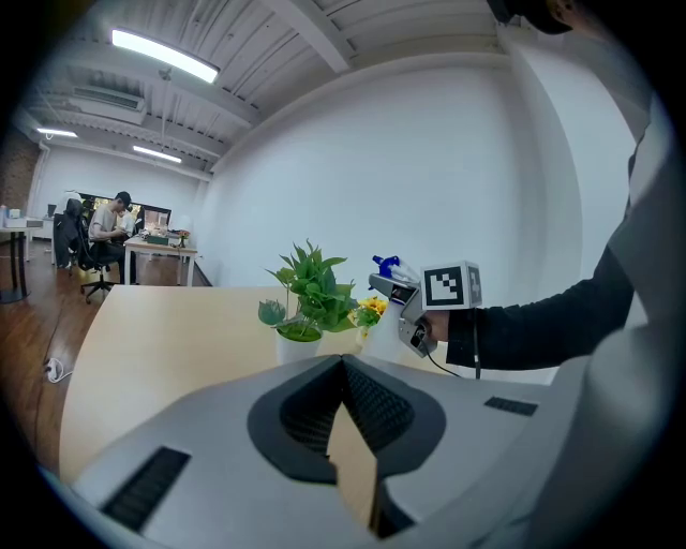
between the surface at (256, 336) and the surface at (215, 153) which is further from camera
Answer:
the surface at (215, 153)
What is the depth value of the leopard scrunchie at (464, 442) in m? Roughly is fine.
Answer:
I don't see the leopard scrunchie anywhere in the frame.
Camera distance of the surface at (262, 230) in m? Roughly is fine.
Answer:
It's about 1.4 metres away.
